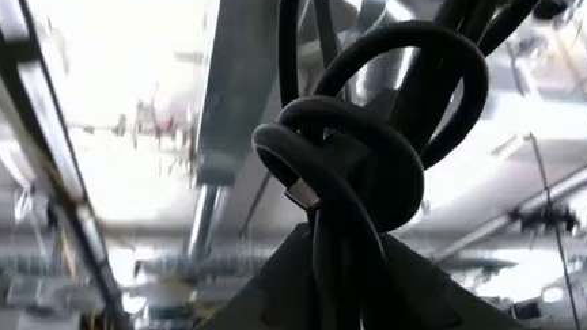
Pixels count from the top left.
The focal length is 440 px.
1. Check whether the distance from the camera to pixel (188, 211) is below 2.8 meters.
no
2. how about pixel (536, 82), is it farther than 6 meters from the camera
no
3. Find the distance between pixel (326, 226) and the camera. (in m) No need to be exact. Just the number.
0.1
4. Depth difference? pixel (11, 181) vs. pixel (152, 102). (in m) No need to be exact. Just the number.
0.7
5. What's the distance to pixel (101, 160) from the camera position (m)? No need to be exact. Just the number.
3.5
